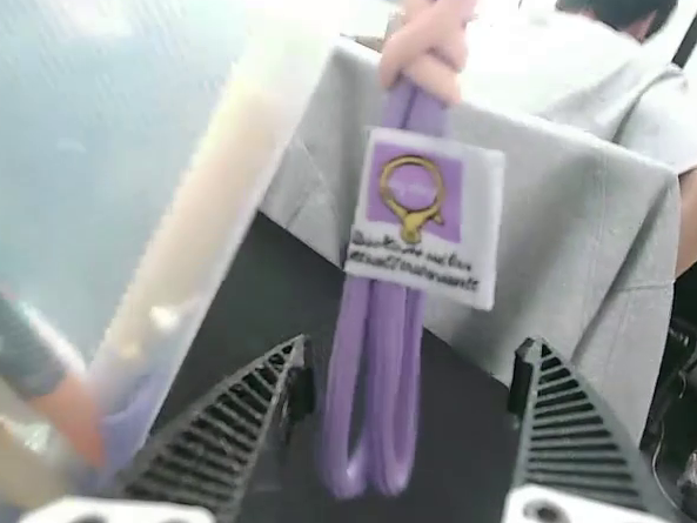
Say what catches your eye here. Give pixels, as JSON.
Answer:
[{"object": "white stick", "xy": [207, 215]}, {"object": "strap", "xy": [376, 381]}, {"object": "tag", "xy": [423, 215]}]

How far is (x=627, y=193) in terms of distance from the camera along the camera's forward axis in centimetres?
52.9

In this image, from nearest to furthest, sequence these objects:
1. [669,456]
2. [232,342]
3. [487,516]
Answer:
[487,516] < [232,342] < [669,456]

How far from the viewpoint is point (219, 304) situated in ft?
1.774

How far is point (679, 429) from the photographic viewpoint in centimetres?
175.1

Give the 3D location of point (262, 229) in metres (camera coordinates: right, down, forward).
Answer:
(-0.111, -0.041, 0.689)

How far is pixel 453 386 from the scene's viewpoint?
51.0 cm

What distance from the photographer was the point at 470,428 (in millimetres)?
465

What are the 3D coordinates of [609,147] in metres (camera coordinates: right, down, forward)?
(0.259, -0.113, 0.528)

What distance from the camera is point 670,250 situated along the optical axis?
0.525 m

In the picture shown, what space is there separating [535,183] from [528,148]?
3.7 cm

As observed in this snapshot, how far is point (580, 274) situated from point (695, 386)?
4.982ft

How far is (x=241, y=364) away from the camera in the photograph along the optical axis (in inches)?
18.66

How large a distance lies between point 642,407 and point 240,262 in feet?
1.548

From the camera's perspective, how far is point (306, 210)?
68.5 centimetres

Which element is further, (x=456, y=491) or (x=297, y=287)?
(x=297, y=287)

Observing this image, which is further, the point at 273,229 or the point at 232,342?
the point at 273,229

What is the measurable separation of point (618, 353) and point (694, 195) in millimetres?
174
